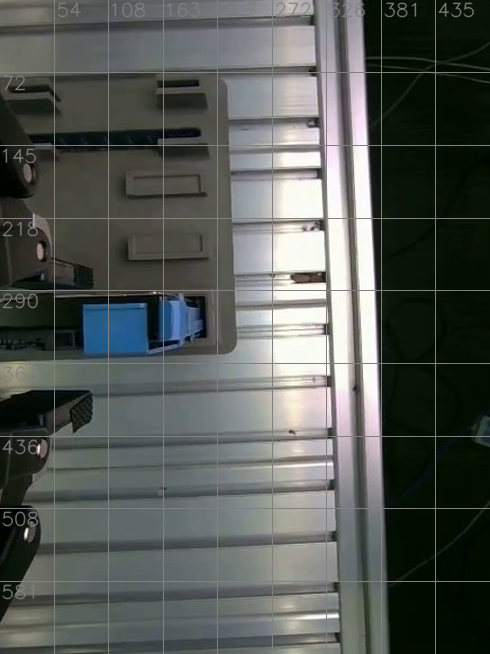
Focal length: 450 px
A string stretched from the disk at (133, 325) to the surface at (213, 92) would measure 23.0cm.
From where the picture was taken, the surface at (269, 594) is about 35.1cm away.
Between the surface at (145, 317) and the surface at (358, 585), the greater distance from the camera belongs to the surface at (358, 585).
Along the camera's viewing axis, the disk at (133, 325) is 18.3cm out.
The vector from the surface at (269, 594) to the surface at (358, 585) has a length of 6.9cm.
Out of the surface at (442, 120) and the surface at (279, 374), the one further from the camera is the surface at (442, 120).
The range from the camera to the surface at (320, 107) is 34.0cm.
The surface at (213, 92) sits 33.0cm from the camera.
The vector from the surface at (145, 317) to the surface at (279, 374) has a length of 18.0cm.
